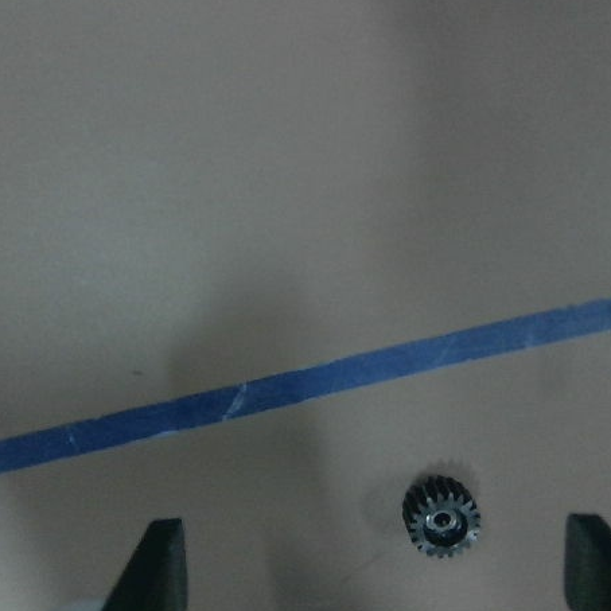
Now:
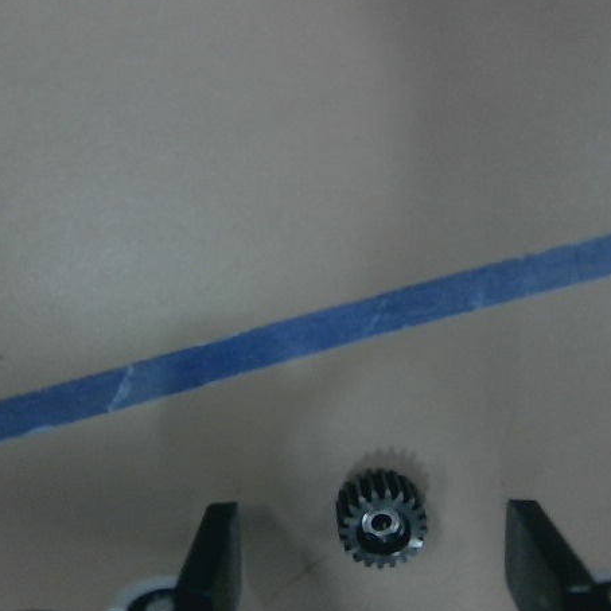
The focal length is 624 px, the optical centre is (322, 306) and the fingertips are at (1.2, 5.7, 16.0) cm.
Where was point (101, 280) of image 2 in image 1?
[221, 312]
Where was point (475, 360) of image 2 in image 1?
[524, 389]
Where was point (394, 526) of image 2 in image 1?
[453, 523]
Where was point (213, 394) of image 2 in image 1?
[309, 409]
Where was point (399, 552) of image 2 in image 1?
[457, 544]
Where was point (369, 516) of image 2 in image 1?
[432, 514]
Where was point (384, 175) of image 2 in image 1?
[457, 236]
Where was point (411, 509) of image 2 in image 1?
[468, 509]
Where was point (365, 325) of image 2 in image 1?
[436, 357]
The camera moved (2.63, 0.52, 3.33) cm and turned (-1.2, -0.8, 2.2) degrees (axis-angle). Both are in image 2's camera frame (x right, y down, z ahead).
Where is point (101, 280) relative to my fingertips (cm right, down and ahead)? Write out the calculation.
In image 1: (221, 312)
Lens distortion: small
Corrected for the turn = (221, 312) rotated by (1.2, 0.8, -2.2) degrees = (230, 303)
Shift in x = 230 - 101 = 129 px
Pixels from centre = 230 - 322 = -92 px
Depth = (focal length · move right - pixels from centre · move ahead) / shift = (624 · 2.63 - (-92) · 3.33) / 129 = (1641.12 - (-306.36)) / 129 = 1947.48 / 129 = 15.1 cm
Right of the camera = (x - centre x) · depth / focal length = (101 - 322) · 15.1 / 624 = -5.3 cm
Down from the camera = (y - centre y) · depth / focal length = (280 - 306) · 15.1 / 624 = -0.6 cm
From the fingertips = (right, down, depth) - fingertips = (-5.3, -0.6, 15.1) - (1.2, 5.7, 16.0) = (-6.5, -6.3, -0.9) cm
Between the fingers? no
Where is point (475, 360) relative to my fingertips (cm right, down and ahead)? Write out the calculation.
In image 1: (524, 389)
Lens distortion: small
Corrected for the turn = (524, 389) rotated by (1.2, 0.8, -2.2) degrees = (536, 368)
Shift in x = 536 - 475 = 61 px
Pixels from centre = 536 - 322 = 214 px
Depth = (focal length · move right - pixels from centre · move ahead) / shift = (624 · 2.63 - 214 · 3.33) / 61 = (1641.12 - 712.62) / 61 = 928.5 / 61 = 15.2 cm
Right of the camera = (x - centre x) · depth / focal length = (475 - 322) · 15.2 / 624 = 3.7 cm
Down from the camera = (y - centre y) · depth / focal length = (360 - 306) · 15.2 / 624 = 1.3 cm
From the fingertips = (right, down, depth) - fingertips = (3.7, 1.3, 15.2) - (1.2, 5.7, 16.0) = (2.5, -4.4, -0.8) cm
Between the fingers? no
